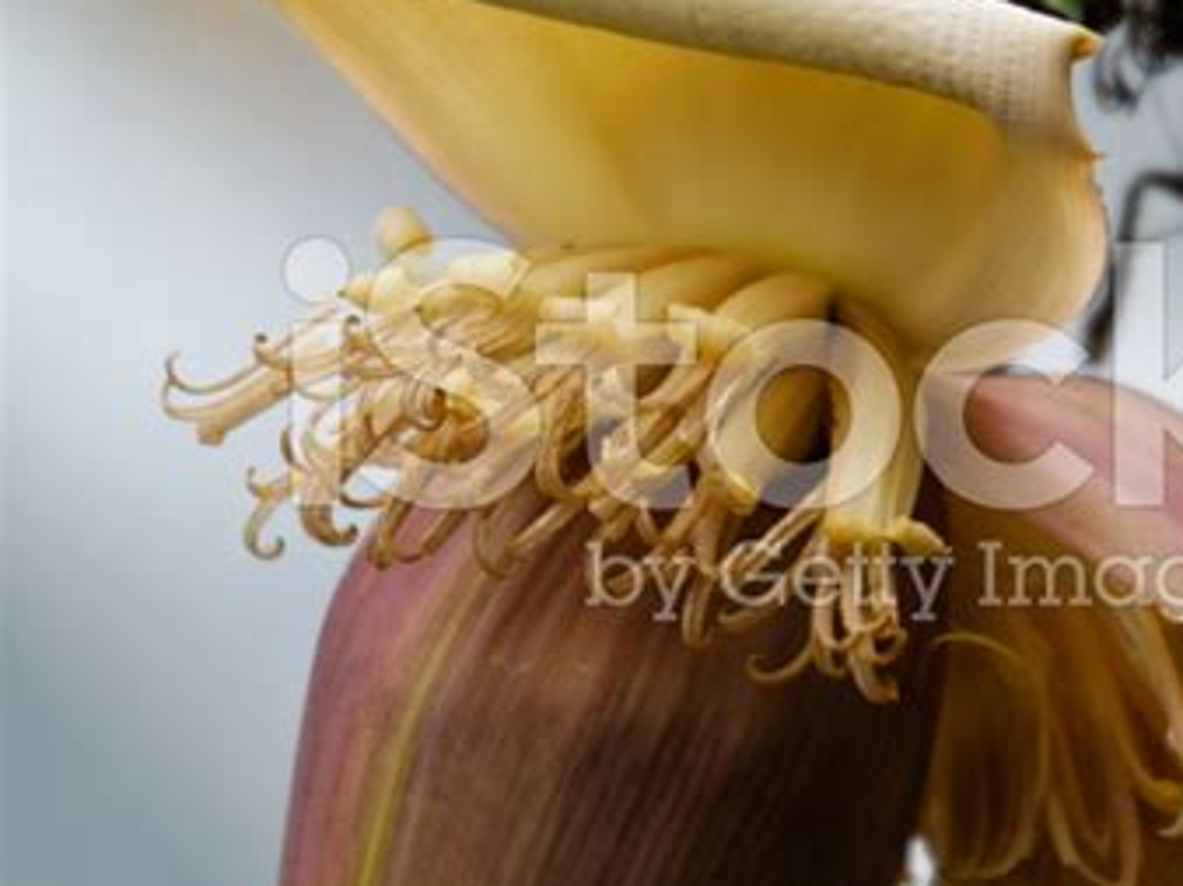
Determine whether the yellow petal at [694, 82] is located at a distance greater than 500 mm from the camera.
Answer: yes
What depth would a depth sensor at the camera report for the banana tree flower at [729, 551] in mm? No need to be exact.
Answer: 812 mm
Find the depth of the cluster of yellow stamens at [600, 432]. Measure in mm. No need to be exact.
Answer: 826 mm
